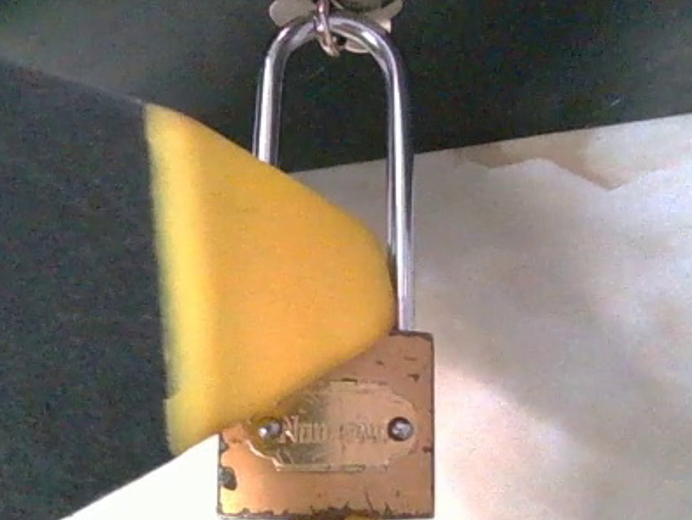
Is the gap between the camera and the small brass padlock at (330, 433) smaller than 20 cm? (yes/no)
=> Yes
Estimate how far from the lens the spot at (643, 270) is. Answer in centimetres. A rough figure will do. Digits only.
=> 13
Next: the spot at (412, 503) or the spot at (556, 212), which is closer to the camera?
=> spot at (412, 503)
